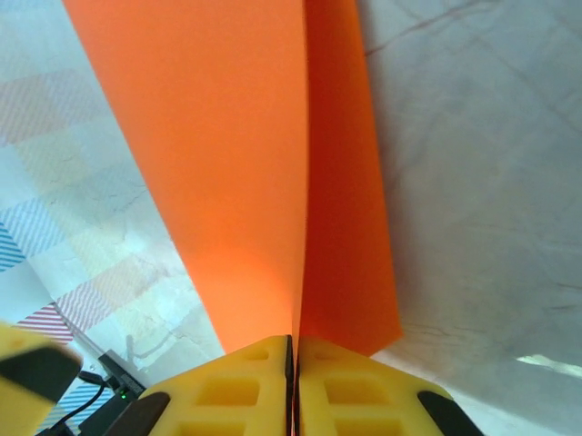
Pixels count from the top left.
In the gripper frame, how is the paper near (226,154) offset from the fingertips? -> left by 18 mm, up by 46 mm, forward by 25 mm
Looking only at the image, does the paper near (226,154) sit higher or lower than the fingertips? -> higher
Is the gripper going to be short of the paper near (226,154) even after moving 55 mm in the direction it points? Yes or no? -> no
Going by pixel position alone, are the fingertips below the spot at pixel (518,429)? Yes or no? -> no
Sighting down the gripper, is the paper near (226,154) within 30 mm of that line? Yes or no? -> no
